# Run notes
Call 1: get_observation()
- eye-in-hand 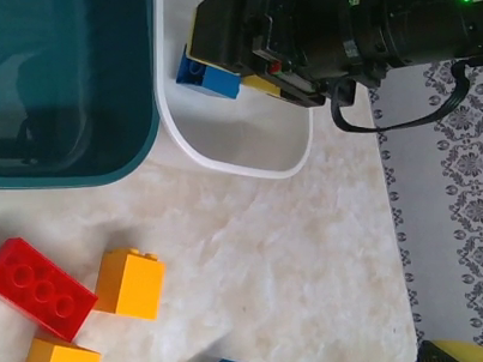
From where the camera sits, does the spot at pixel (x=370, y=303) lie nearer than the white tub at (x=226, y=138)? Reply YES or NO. NO
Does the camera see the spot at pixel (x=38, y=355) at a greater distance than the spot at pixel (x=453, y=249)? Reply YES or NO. NO
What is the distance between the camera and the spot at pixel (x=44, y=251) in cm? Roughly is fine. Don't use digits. Twenty-nine centimetres
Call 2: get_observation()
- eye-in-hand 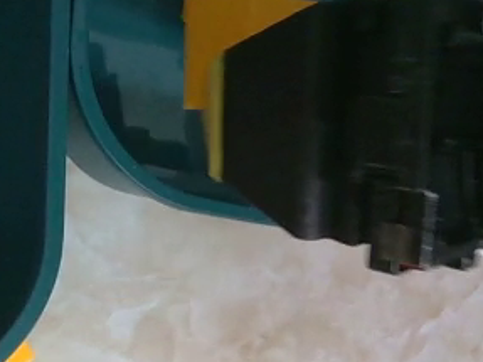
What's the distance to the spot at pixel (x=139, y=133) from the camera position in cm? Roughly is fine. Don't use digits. Twenty-nine centimetres
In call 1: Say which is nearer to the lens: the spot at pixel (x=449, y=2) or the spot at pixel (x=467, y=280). The spot at pixel (x=449, y=2)
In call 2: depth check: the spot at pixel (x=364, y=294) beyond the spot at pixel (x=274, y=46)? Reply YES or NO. YES
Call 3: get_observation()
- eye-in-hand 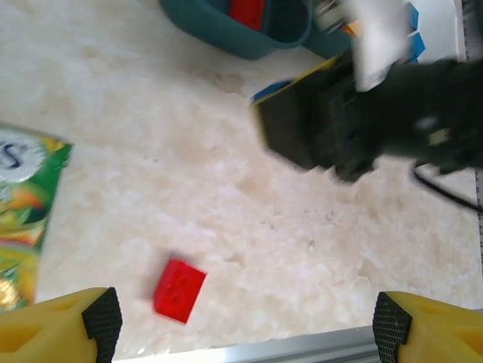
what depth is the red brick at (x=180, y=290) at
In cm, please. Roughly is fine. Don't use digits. Thirty centimetres
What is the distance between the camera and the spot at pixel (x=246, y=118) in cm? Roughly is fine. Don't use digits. Thirty-nine centimetres
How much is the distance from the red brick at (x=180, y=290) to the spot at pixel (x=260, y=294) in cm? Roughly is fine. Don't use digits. Eleven centimetres
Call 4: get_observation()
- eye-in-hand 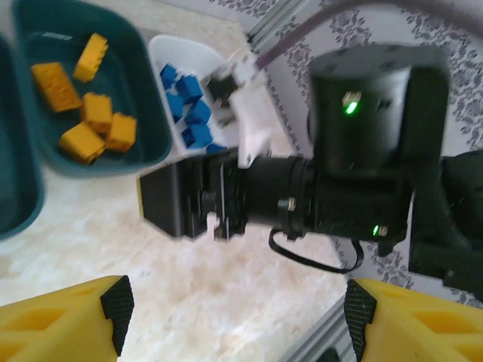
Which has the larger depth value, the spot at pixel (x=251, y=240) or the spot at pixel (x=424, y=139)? The spot at pixel (x=251, y=240)
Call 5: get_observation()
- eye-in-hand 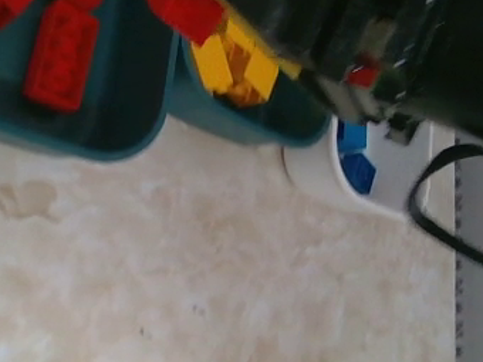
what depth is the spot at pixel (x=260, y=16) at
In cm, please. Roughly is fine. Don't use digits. Seventeen centimetres
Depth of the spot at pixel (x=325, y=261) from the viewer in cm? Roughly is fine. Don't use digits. Fifty-six centimetres
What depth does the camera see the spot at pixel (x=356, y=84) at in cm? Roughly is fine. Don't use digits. Sixteen centimetres
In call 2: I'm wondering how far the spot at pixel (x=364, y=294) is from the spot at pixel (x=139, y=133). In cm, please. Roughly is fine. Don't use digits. Sixteen centimetres
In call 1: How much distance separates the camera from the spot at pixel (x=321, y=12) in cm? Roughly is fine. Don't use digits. Twenty-seven centimetres
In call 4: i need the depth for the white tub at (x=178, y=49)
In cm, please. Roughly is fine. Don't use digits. Fifty-two centimetres
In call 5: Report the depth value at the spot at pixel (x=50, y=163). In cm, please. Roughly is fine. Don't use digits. Thirty-five centimetres
